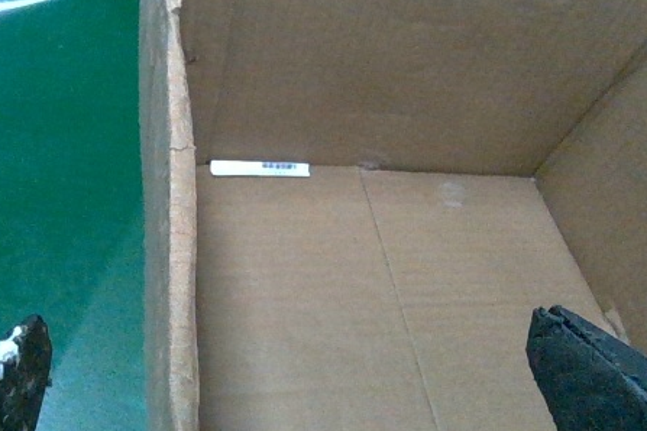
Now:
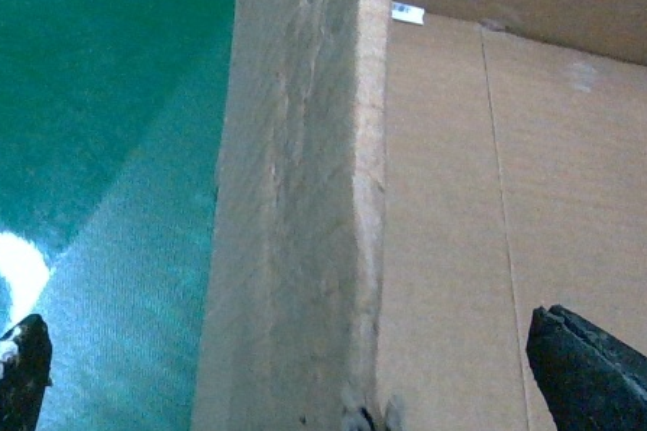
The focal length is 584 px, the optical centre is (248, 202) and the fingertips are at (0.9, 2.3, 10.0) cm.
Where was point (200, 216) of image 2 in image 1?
[138, 382]
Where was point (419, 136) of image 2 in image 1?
[321, 274]
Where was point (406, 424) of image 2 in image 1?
out of view
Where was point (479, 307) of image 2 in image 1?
[402, 417]
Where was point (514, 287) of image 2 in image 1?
[428, 393]
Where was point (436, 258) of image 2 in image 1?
[355, 380]
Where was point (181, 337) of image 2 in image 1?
out of view
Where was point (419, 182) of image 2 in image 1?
[328, 315]
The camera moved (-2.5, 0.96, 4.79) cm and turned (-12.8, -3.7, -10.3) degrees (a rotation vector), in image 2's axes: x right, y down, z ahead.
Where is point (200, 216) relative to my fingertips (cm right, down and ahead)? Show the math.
Same point in image 1: (138, 382)
Lens distortion: small
Without the rotation = (138, 382) rotated by (12.8, 3.7, 10.3) degrees = (163, 228)
Disparity in x = 163 - 200 = -37 px
Pixels from centre = 163 - 248 = -85 px
Depth = (focal length * move right - pixels from centre * move ahead) / disparity = (584 * (-2.5) - (-85) * 4.79) / (-37) = (-1460 - (-407.15)) / (-37) = -1052.85 / (-37) = 28.5 cm
Right of the camera = (x - centre x) * depth / focal length = (200 - 248) * 28.5 / 584 = -2.3 cm
Down from the camera = (y - centre y) * depth / focal length = (216 - 202) * 28.5 / 584 = 0.7 cm
From the fingertips = (right, down, depth) - fingertips = (-2.3, 0.7, 28.5) - (0.9, 2.3, 10.0) = (-3.2, -1.6, 18.5) cm
Is that point where the fingertips would close? no
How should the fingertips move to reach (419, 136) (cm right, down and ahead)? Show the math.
Same point in image 1: (321, 274)
Lens distortion: small
Without the rotation = (321, 274) rotated by (12.8, 3.7, 10.3) degrees = (357, 159)
Disparity in x = 357 - 419 = -62 px
Pixels from centre = 357 - 248 = 109 px
Depth = (focal length * move right - pixels from centre * move ahead) / disparity = (584 * (-2.5) - 109 * 4.79) / (-62) = (-1460 - 522.11) / (-62) = -1982.11 / (-62) = 32.0 cm
Right of the camera = (x - centre x) * depth / focal length = (419 - 248) * 32.0 / 584 = 9.4 cm
Down from the camera = (y - centre y) * depth / focal length = (136 - 202) * 32.0 / 584 = -3.6 cm
From the fingertips = (right, down, depth) - fingertips = (9.4, -3.6, 32.0) - (0.9, 2.3, 10.0) = (8.5, -5.9, 22.0) cm
Is that point where the fingertips would close? no
